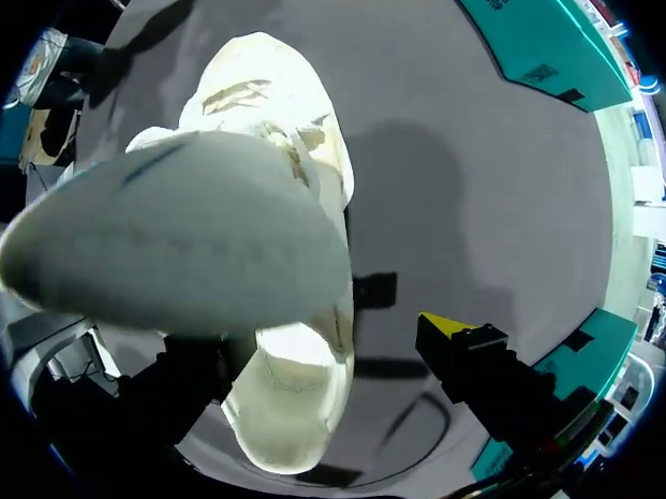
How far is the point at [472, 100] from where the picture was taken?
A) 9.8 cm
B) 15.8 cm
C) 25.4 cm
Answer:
B
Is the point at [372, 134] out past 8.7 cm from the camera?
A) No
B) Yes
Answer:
B
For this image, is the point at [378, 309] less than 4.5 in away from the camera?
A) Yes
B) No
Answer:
B
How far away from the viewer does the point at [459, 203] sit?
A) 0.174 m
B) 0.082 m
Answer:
A
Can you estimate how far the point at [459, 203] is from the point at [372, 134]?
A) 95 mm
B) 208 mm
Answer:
A
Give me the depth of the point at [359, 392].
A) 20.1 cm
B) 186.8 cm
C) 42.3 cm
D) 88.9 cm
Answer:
A
